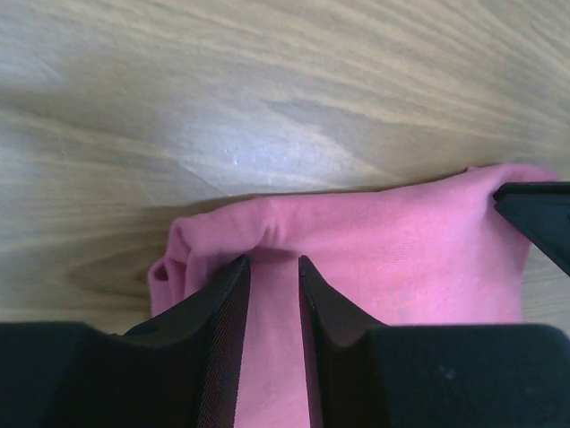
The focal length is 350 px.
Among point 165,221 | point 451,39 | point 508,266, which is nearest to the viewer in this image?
point 165,221

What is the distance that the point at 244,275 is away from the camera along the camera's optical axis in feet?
0.42

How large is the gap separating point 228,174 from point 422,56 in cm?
12.6

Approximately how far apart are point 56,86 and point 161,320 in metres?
0.09

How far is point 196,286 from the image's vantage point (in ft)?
0.43

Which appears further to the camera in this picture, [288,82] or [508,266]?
[508,266]

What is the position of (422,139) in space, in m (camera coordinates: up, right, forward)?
(0.043, 0.079, 0.202)

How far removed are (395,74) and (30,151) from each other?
0.538 feet

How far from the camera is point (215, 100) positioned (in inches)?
5.45

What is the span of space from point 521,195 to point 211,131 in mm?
184

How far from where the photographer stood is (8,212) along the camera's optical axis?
113 millimetres

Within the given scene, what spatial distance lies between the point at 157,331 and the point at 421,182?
0.592 feet

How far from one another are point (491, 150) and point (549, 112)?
76 mm

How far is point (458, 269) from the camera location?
0.22m

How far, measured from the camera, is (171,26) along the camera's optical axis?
125mm

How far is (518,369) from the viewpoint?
3.0 centimetres

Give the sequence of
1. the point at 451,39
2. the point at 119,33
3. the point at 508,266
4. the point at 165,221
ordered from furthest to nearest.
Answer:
the point at 508,266, the point at 451,39, the point at 165,221, the point at 119,33

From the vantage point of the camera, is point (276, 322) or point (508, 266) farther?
point (508, 266)

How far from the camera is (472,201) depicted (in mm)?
214

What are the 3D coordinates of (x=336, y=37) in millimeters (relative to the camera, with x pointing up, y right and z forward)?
(80, 23, 160)

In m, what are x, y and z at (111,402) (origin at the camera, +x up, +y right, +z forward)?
(-0.023, -0.021, 0.042)

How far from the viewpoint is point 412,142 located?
0.650 feet

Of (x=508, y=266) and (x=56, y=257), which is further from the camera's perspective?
(x=508, y=266)
